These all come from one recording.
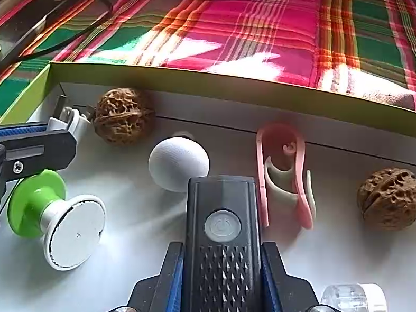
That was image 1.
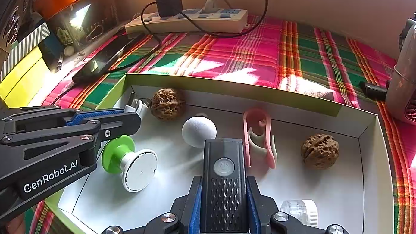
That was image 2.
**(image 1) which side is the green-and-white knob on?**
left

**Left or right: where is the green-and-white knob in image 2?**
left

